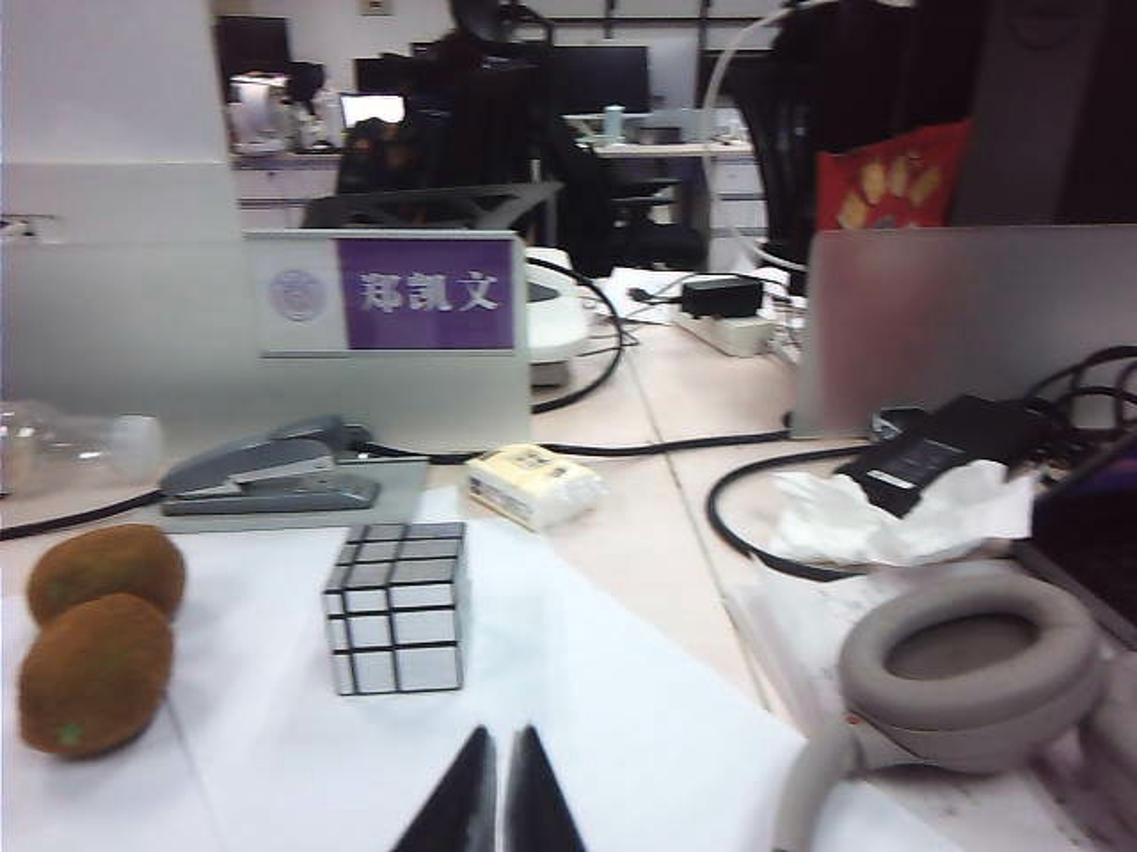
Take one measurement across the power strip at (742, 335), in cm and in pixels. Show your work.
True size ~ 9.2 cm
Opposite edges: (692, 332), (772, 338)
Size in the image = sqrt((772 - 692)**2 + (338 - 332)**2) = 80 px
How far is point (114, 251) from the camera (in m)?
0.55
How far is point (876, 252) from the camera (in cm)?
58.8
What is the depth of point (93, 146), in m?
0.66
